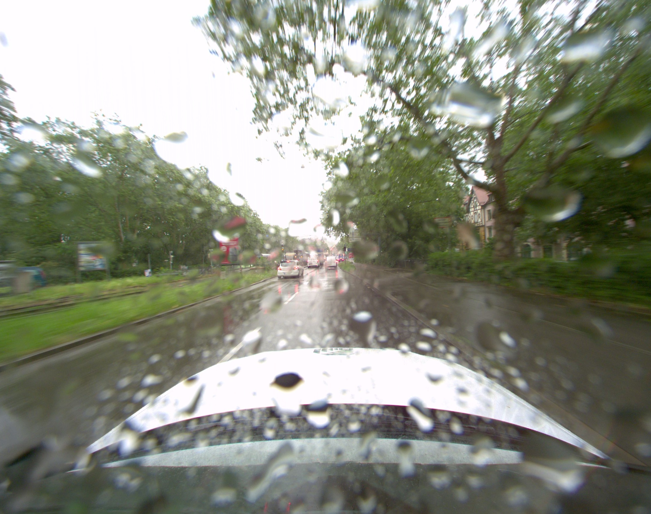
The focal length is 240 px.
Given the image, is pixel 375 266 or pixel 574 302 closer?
pixel 574 302

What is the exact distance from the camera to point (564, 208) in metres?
16.2

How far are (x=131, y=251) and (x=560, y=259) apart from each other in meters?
44.7

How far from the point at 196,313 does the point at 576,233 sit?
26.3 meters

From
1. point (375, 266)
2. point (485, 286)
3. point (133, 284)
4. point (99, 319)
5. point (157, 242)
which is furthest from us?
point (157, 242)

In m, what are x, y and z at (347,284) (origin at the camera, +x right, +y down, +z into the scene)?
(2.53, 4.22, 35.91)

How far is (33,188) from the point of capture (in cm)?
2779

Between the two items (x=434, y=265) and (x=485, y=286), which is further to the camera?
(x=434, y=265)

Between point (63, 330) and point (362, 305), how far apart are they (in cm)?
3281

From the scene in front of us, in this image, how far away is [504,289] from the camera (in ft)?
29.0

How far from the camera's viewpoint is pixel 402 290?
10246 mm

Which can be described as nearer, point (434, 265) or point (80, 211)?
point (434, 265)

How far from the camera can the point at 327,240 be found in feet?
119

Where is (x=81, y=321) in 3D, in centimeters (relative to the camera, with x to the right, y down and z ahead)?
(-591, 155, 579)

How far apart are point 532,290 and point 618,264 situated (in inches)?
105

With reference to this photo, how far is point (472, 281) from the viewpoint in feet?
37.2

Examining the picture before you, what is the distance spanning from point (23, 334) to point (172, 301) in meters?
3.50

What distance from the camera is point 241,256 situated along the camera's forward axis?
16175 millimetres

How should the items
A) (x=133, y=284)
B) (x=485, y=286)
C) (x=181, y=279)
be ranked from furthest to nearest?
(x=181, y=279) > (x=133, y=284) > (x=485, y=286)

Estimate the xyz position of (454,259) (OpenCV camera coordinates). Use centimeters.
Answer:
(681, 24, 1337)

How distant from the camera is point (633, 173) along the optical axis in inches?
172

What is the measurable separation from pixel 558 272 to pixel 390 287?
5.71 m

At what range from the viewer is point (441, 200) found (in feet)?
76.6
